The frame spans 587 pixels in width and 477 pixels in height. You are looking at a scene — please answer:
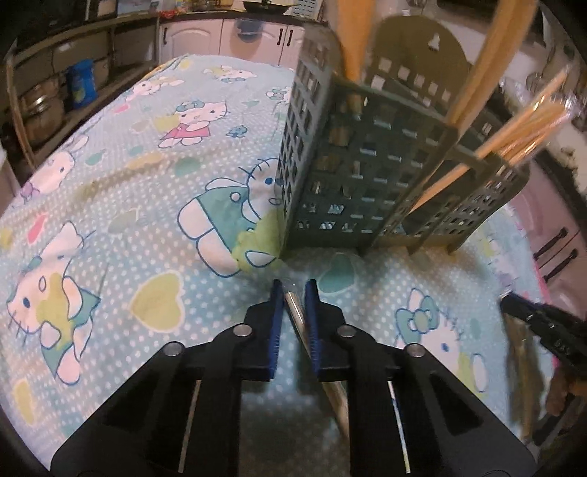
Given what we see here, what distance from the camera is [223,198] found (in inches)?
5.80

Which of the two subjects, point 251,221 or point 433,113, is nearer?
point 433,113

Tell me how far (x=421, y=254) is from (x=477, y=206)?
0.063m

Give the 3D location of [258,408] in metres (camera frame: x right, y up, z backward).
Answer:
(-0.016, -0.083, -0.083)

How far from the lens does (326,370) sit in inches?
2.50

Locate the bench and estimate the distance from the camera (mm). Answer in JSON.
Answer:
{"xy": [121, 205], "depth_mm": 127}

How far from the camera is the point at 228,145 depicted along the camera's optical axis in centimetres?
18.8

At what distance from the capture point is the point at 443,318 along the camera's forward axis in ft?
0.438

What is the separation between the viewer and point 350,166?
9.1 centimetres

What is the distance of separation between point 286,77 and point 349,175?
0.408m

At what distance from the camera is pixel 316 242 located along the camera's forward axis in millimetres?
141

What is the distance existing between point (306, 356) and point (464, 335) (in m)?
0.132

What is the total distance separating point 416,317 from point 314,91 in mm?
147

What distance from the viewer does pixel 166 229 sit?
125 millimetres

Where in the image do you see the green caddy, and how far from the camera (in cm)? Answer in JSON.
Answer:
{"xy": [371, 172], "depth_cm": 9.5}

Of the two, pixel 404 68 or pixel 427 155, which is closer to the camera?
pixel 427 155

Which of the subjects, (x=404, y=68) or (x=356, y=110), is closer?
(x=356, y=110)

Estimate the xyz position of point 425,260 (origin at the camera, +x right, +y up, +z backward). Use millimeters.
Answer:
(109, -22, -163)

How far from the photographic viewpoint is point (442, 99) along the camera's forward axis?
0.403ft
